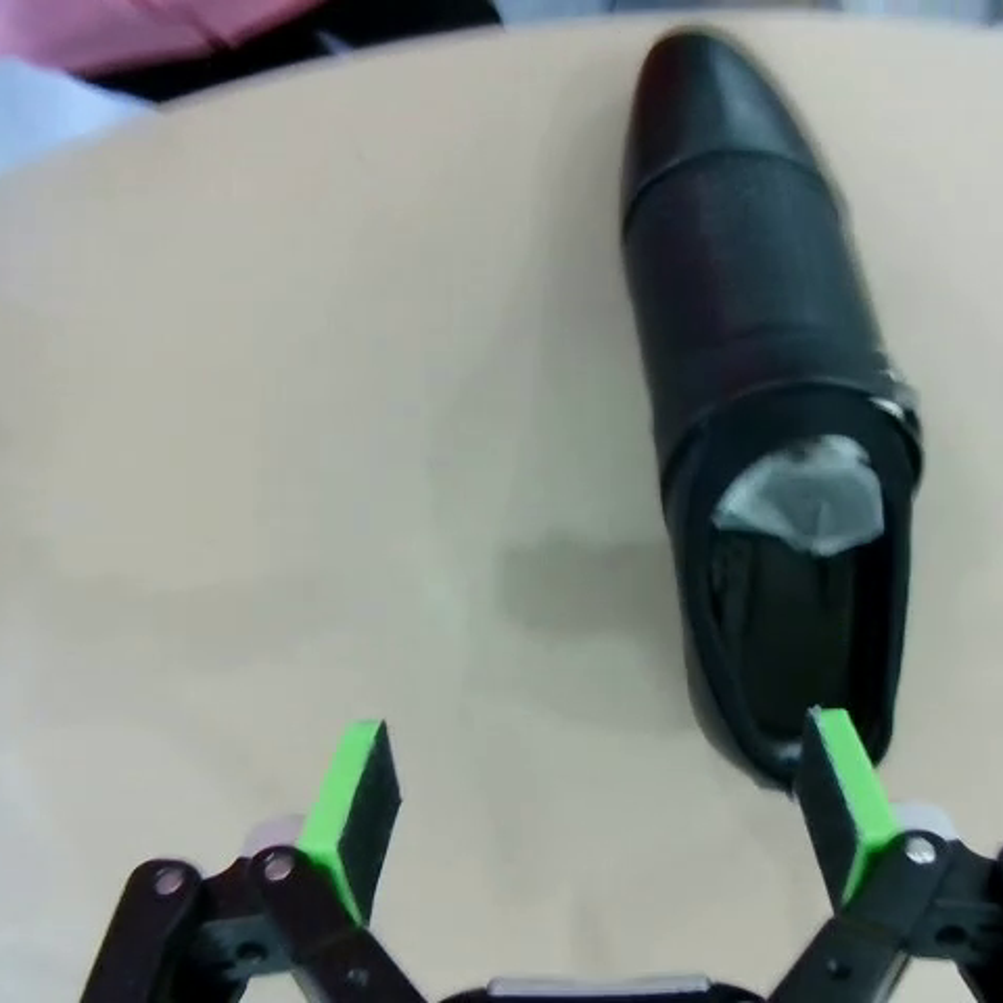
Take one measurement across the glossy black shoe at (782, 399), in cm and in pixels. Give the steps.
Physical size ≈ 7.3 cm
Edges: (654, 419), (900, 381)
Apparent size = sqrt((900 - 654)^2 + (419 - 381)^2) = 249 px
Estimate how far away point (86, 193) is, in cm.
28.9
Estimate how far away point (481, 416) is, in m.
0.29
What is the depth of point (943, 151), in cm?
27.4
